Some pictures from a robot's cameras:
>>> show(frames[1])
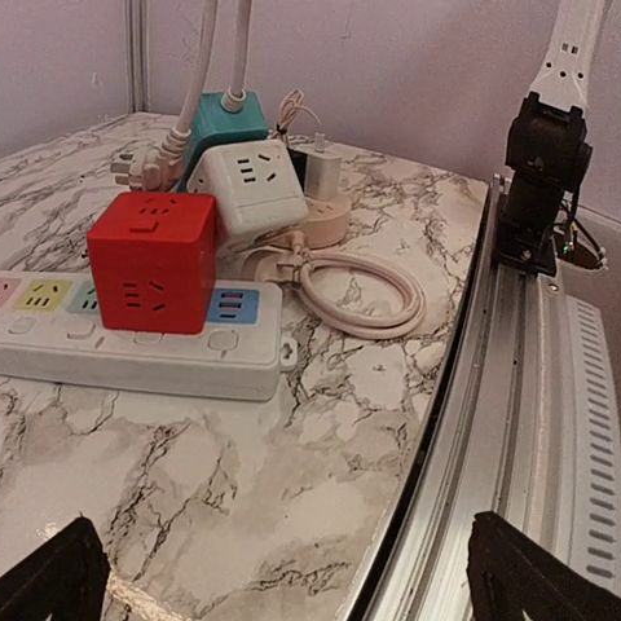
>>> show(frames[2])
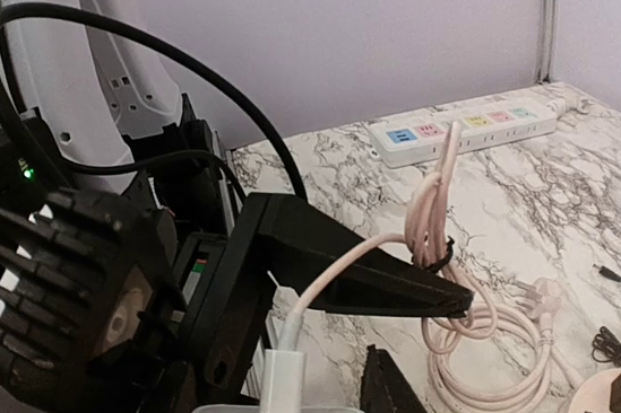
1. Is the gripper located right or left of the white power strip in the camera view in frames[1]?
right
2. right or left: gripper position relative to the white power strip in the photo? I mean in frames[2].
left
